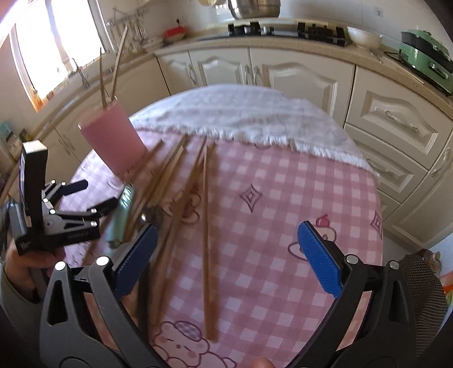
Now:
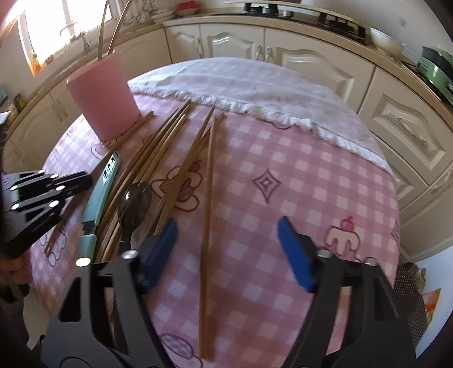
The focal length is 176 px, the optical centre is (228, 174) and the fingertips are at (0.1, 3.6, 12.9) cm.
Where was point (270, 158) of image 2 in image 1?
[253, 176]
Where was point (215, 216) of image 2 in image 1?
[212, 225]
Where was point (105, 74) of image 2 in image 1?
[113, 119]
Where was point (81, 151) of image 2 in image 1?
[99, 184]
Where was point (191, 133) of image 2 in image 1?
[190, 163]
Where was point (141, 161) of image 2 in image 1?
[152, 188]
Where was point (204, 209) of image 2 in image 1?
[203, 221]
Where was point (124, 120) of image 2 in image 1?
[133, 155]
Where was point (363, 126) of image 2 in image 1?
[339, 131]
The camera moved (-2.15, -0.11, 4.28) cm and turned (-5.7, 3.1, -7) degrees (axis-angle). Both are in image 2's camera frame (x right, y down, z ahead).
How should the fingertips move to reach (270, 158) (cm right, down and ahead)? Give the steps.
In image 1: (253, 176)
Lens distortion: small
With the camera's turn undone = (253, 176) rotated by (5.7, -3.1, 7) degrees = (244, 161)
Parallax in x = 244 − 270 = -26 px
Pixels from centre = 244 − 228 = 16 px
Depth = (focal length × move right − pixels from centre × move ahead) / parallax = (176 × (-2.15) − 16 × 4.28) / (-26) = (-378.4 − 68.48) / (-26) = -446.88 / (-26) = 17.2 cm
Right of the camera = (x − centre x) × depth / focal length = (270 − 228) × 17.2 / 176 = 4.1 cm
Down from the camera = (y − centre y) × depth / focal length = (158 − 174) × 17.2 / 176 = -1.6 cm
Offset = (right, down, depth) − fingertips = (4.1, -1.6, 17.2) − (0.1, 3.6, 12.9) = (4.0, -5.2, 4.3) cm
Between the fingers? no
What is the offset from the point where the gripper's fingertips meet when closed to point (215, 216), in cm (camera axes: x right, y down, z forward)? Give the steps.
In image 1: (212, 225)
Lens distortion: small
With the camera's turn undone = (212, 225) rotated by (5.7, -3.1, 7) degrees = (198, 204)
Parallax in x = 198 − 215 = -17 px
Pixels from centre = 198 − 228 = -30 px
Depth = (focal length × move right − pixels from centre × move ahead) / parallax = (176 × (-2.15) − (-30) × 4.28) / (-17) = (-378.4 − (-128.4)) / (-17) = -250 / (-17) = 14.7 cm
Right of the camera = (x − centre x) × depth / focal length = (215 − 228) × 14.7 / 176 = -1.1 cm
Down from the camera = (y − centre y) × depth / focal length = (216 − 174) × 14.7 / 176 = 3.5 cm
Offset = (right, down, depth) − fingertips = (-1.1, 3.5, 14.7) − (0.1, 3.6, 12.9) = (-1.2, -0.1, 1.8) cm
Between the fingers? no
